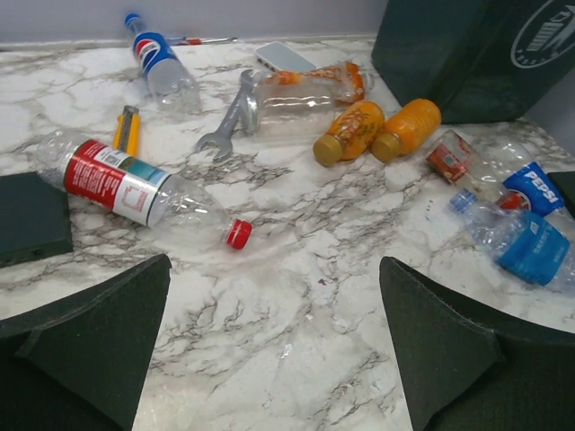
For the fingers to line up with the red cap at (240, 233), the hand should shift 47 millimeters left.
To line up with the blue cap at (462, 201), the gripper must shift right.
Taken left-right from the claw, the wrench at (220, 138) is located 91 millimeters left.
With respect to the gripper tips, the lateral displacement of the blue-capped bottle at (172, 85) is 153 millimeters left.
